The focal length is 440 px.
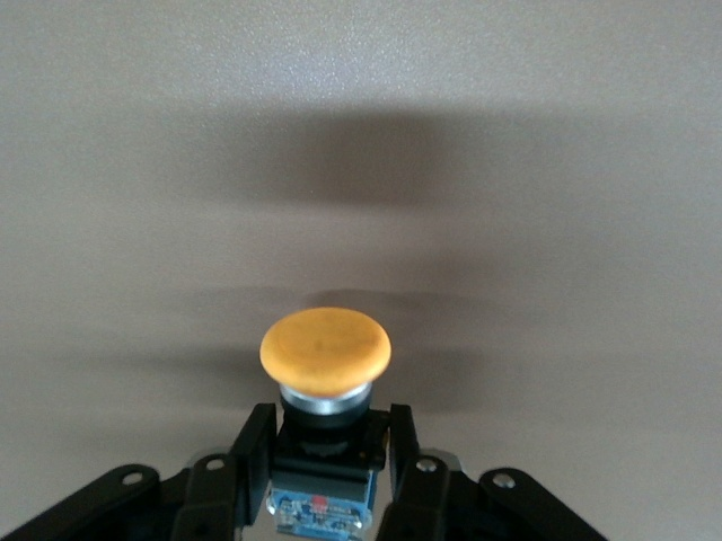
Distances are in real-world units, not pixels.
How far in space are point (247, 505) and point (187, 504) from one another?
0.095ft

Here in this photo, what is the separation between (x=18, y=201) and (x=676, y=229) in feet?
0.780

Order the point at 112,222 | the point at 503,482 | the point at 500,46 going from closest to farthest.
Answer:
the point at 503,482
the point at 500,46
the point at 112,222

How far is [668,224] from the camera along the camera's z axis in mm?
153

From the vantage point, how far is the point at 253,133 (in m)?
0.147

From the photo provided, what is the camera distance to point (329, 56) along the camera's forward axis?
0.139 m

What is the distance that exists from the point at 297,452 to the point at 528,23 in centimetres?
15.0

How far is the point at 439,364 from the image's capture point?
0.175 metres

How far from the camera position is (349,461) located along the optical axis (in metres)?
0.131

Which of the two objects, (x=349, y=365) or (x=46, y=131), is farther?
(x=46, y=131)

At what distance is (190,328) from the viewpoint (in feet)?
0.571

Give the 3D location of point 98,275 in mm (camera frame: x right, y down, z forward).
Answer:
(-102, 1, 167)

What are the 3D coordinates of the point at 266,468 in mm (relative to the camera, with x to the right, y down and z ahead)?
(-31, 63, 140)

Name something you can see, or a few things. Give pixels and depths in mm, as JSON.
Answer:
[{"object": "orange cap", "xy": [325, 345], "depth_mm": 128}]

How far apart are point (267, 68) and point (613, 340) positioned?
6.35 inches

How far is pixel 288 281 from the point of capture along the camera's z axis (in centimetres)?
16.5

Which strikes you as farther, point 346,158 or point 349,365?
point 346,158

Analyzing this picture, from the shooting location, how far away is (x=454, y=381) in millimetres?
178
